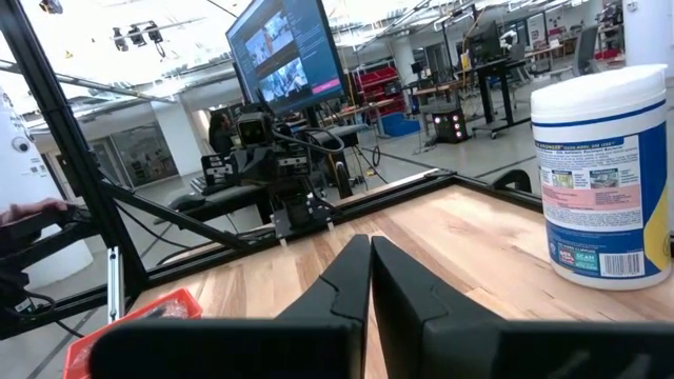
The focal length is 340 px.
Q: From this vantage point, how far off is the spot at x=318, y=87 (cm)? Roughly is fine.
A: The camera is 114 cm from the spot at x=318, y=87.
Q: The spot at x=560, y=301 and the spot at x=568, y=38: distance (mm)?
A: It comes to 6243 mm.
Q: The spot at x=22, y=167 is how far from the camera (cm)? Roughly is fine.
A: 309 cm or so.
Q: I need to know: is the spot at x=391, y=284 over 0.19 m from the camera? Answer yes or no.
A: no
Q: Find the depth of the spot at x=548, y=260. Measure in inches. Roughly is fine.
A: Roughly 17 in.
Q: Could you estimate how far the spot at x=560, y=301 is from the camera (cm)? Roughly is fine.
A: Somewhere near 36 cm.
